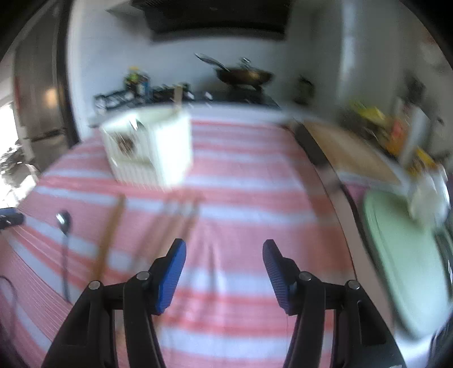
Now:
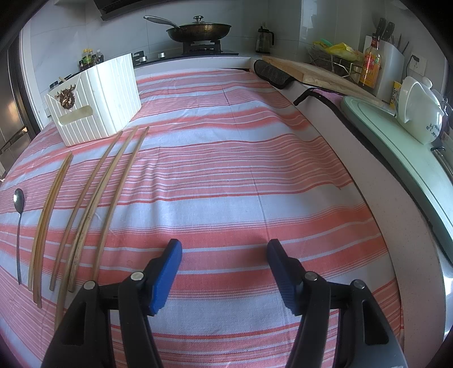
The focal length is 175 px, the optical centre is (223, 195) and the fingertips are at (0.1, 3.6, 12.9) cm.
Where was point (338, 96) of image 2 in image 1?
[361, 192]
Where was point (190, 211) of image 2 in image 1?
[238, 284]
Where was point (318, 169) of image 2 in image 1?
[330, 258]
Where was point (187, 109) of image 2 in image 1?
[235, 177]
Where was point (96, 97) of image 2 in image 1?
[158, 158]
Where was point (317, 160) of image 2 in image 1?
[332, 249]
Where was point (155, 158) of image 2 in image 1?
[212, 233]
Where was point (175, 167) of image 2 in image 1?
[228, 245]
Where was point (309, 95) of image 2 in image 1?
[338, 187]
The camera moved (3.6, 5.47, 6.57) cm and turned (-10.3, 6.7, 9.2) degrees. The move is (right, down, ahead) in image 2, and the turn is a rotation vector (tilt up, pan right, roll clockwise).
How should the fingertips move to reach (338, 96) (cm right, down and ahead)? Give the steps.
Match in image 1: (361, 192)
Lens distortion: too large to triangulate
Depth by eye ≈ 18.4 cm
Right of the camera ≈ 16.9 cm
Down from the camera ≈ -14.5 cm
From the fingertips = (right, down, depth) − fingertips = (16.9, -14.5, 18.4) − (0.1, 3.6, 12.9) = (16.8, -18.1, 5.5) cm
Would the fingertips close on that exact spot? no
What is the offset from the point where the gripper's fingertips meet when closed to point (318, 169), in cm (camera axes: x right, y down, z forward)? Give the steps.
Match in image 1: (330, 258)
Lens distortion: too large to triangulate
Depth by eye ≈ 16.2 cm
Right of the camera ≈ 9.8 cm
Down from the camera ≈ -2.7 cm
From the fingertips = (right, down, depth) − fingertips = (9.8, -2.7, 16.2) − (0.1, 3.6, 12.9) = (9.7, -6.3, 3.3) cm
Would the fingertips close on that exact spot? no
